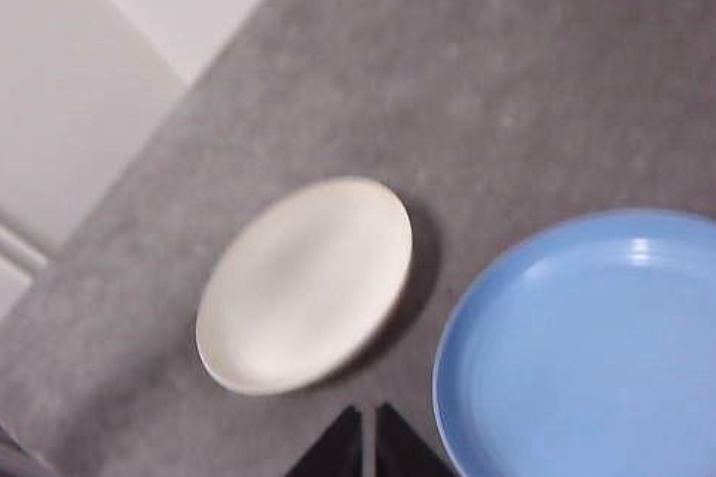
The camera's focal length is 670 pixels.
- Would the gripper still be short of the white plate at (x=305, y=284) after advancing 200 mm in the direction it points?
[A] Yes
[B] No
- [A] Yes
- my fingertips and the blue plate at (x=629, y=376), less than 600 mm apart?
[A] Yes
[B] No
- [A] Yes
- Tell me the sideways offset of the white plate at (x=305, y=284) relative to the end effector.
[A] 49 mm right
[B] 49 mm left
- [B] 49 mm left
